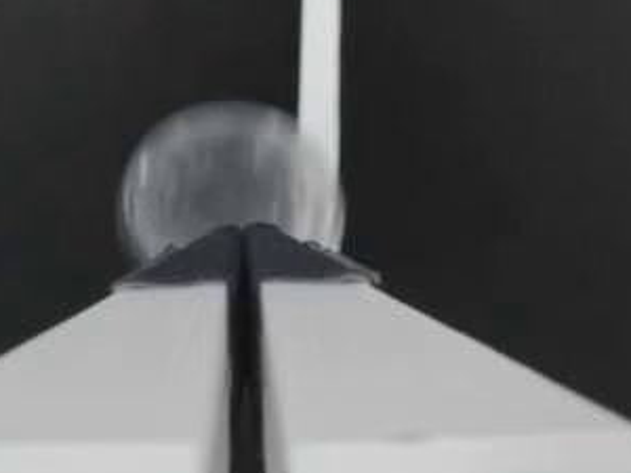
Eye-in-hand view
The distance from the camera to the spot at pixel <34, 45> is 13 inches.
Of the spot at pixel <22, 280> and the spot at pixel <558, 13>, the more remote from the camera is the spot at pixel <558, 13>.
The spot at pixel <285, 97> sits 13 inches from the camera.
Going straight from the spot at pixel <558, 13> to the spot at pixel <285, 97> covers 3 inches.
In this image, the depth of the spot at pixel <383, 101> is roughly 13 inches.
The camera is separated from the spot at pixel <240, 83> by 13 inches.
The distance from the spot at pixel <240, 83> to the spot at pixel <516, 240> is 3 inches.
